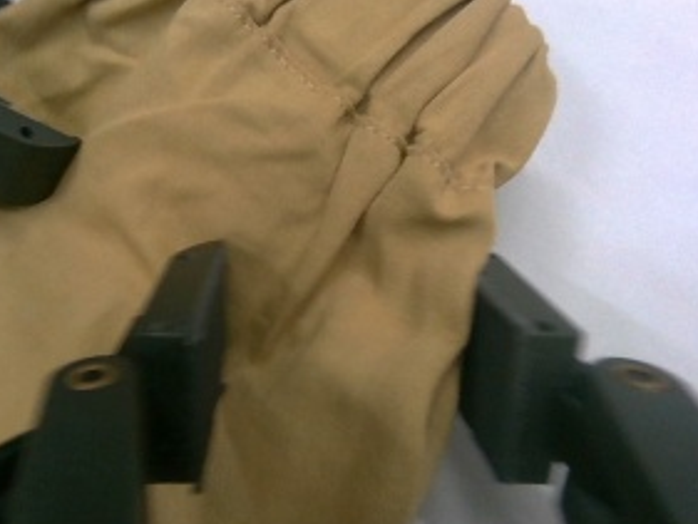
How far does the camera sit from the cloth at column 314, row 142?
9.3 centimetres
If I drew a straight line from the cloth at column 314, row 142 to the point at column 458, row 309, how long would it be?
3.7 centimetres
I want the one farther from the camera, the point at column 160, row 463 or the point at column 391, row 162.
the point at column 391, row 162
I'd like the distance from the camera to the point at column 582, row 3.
14.9 centimetres
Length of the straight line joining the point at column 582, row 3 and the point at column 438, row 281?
10.5 centimetres
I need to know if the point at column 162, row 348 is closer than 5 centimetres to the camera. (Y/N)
N
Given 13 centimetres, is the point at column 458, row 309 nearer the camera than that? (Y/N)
Y
